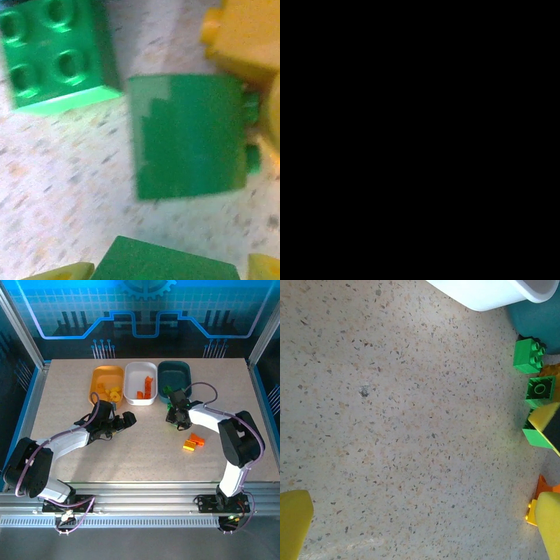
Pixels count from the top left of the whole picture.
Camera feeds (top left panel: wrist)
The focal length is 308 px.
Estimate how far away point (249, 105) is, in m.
0.090
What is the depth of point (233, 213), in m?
0.104
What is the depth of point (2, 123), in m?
0.119
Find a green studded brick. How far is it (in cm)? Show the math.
Pixel: (57, 48)
Opposite edges: (4, 61), (110, 39)
Apparent size = √((110 - 4)² + (61 - 39)²) = 108 px
True size ≈ 3.4 cm
Depth = focal length × true size / apparent size = 308 × 3.4 / 108 = 9.7 cm
